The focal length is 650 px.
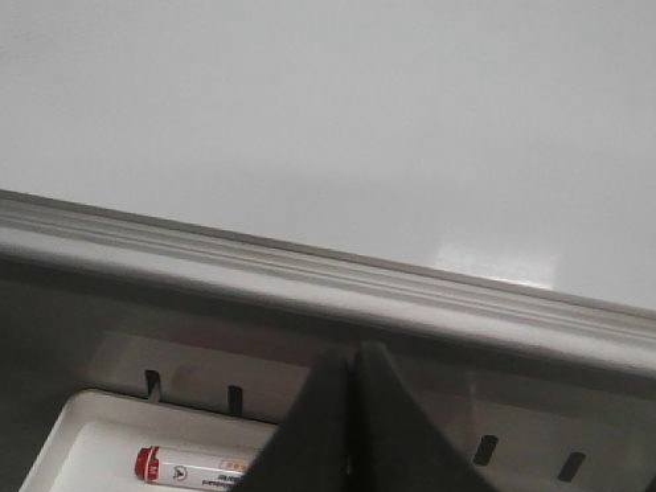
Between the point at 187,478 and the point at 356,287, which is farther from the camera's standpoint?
the point at 187,478

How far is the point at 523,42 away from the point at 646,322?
4.67 inches

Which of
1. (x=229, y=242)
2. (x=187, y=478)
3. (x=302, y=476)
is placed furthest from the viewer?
(x=187, y=478)

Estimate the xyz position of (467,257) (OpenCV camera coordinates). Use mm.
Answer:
(46, 4, 211)

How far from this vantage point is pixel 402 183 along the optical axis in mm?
220

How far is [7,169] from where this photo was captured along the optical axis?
0.22 m

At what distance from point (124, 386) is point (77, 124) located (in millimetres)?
134

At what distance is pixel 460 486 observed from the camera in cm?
7.3

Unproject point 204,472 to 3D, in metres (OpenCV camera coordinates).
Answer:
(-0.058, 0.106, 0.313)

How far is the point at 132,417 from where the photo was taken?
1.057ft

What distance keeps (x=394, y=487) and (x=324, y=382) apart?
2.7 cm

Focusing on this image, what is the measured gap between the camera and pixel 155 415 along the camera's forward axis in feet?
1.04

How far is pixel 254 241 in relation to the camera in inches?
8.37

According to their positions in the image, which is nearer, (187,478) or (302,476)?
(302,476)

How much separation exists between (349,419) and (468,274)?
12.6cm

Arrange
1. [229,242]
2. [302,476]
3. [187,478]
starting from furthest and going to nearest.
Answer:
[187,478] > [229,242] > [302,476]

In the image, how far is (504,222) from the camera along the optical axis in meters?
0.22

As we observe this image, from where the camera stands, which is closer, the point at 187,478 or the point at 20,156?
the point at 20,156

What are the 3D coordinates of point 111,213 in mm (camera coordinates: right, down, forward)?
(-69, -11, 212)

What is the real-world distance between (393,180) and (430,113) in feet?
0.12

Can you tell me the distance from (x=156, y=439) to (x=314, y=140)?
0.18m

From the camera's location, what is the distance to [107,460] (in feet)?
1.02

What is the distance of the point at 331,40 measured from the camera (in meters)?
0.25
